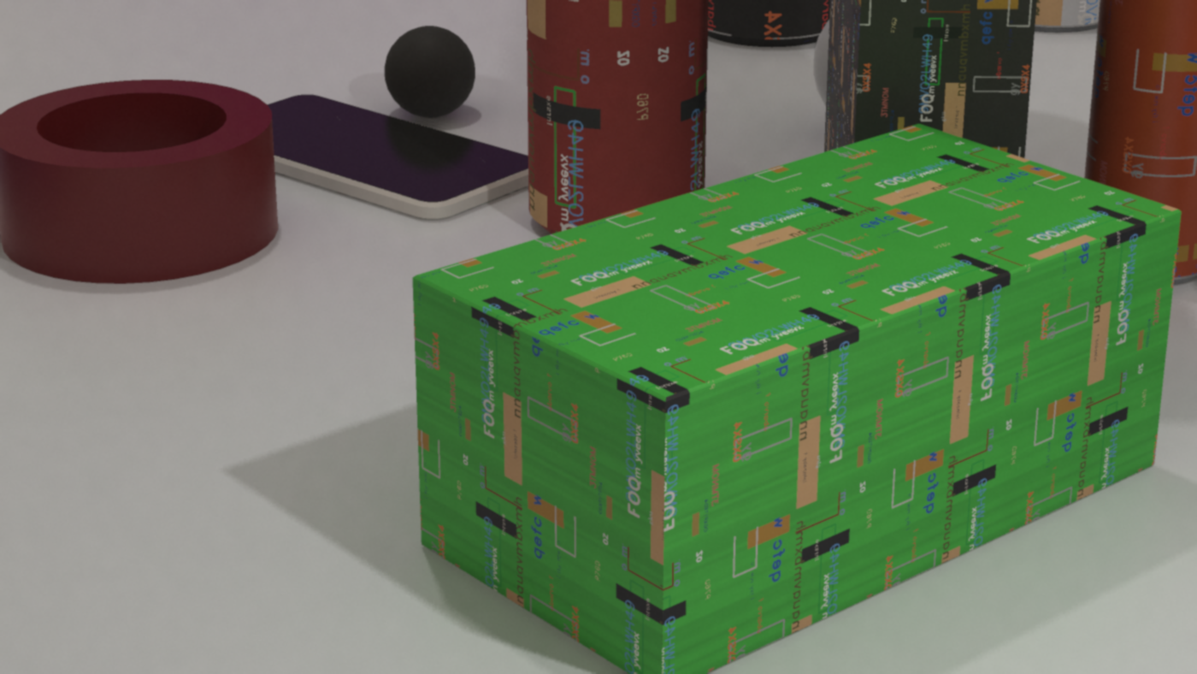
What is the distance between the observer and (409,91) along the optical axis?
1.09 m

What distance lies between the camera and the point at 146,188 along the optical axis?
0.91m

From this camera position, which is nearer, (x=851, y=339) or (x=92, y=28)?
(x=851, y=339)

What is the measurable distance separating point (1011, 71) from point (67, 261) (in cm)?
37.1

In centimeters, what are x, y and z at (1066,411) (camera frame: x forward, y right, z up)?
(73.7, 14.6, -2.3)

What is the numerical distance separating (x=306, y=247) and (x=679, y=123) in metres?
0.16

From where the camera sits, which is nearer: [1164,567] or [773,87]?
[1164,567]

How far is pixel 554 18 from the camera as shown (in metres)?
0.93

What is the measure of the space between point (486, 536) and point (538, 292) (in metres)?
0.08

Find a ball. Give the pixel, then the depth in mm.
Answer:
(429,71), 1086 mm

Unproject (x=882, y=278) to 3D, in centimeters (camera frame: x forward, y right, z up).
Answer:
(69.1, 8.3, 1.7)

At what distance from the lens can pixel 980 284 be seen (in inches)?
27.11

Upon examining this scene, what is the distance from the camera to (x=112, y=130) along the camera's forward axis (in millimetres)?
995

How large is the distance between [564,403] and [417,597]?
9.0 cm

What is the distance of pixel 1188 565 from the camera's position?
2.360 ft

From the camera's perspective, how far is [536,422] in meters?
0.66

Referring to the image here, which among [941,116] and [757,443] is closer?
[757,443]

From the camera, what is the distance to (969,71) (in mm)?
831
